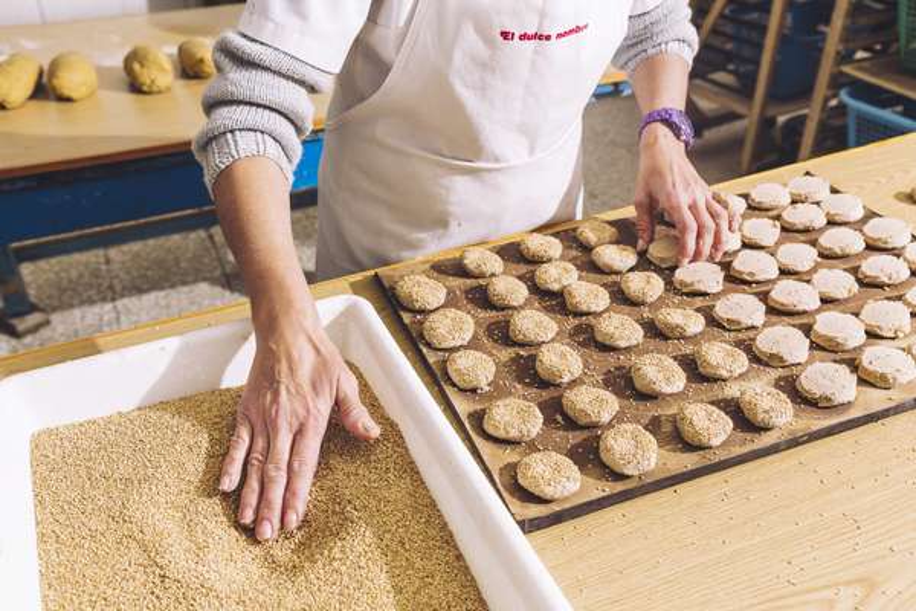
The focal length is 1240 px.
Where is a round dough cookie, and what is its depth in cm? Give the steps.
Pixel: (548, 475)
Opposite edges: (518, 468), (580, 483)
Size in the image = sqrt((580 - 518)**2 + (483 - 468)**2) = 64 px
True size ~ 5.1 cm
Distance from the camera = focal length * true size / size in the image = 1240 * 5.1 / 64 = 98.8 cm
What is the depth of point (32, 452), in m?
0.999
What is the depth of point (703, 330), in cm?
116.5
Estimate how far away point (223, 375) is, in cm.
107.4
